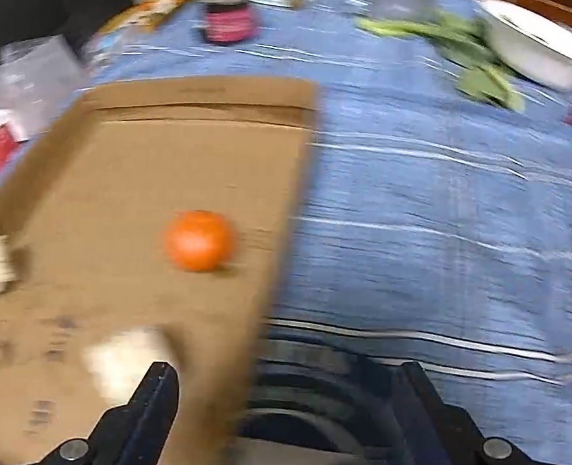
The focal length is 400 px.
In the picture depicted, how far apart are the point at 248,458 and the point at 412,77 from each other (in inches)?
13.11

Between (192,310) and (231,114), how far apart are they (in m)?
0.165

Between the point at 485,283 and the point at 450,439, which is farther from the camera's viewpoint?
the point at 485,283

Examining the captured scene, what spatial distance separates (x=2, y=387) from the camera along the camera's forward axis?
0.171 m

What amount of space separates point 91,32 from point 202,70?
949 mm

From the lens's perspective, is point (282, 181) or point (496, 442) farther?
point (282, 181)

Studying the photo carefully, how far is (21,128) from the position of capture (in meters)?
0.651

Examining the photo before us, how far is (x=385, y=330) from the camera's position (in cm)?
18.8

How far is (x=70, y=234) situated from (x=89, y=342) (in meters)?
0.087

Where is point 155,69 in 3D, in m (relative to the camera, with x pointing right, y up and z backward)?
(-0.132, 0.168, -0.369)

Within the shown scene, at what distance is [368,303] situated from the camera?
199 millimetres

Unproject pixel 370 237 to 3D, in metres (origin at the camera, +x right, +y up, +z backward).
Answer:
(0.049, -0.003, -0.226)

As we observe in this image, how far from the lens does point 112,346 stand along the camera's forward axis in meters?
0.154

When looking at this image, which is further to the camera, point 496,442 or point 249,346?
point 249,346

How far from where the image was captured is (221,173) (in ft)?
0.871

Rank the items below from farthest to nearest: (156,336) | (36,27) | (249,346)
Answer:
1. (36,27)
2. (249,346)
3. (156,336)

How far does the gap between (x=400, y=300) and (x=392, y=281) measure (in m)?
0.012

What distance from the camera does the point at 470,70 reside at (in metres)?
0.350

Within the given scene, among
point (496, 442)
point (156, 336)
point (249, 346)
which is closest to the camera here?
point (496, 442)

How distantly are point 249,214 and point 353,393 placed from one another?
0.121m

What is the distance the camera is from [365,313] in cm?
19.5

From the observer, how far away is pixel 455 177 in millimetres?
254

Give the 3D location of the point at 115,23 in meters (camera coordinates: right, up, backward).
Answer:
(-0.509, 0.638, -1.008)
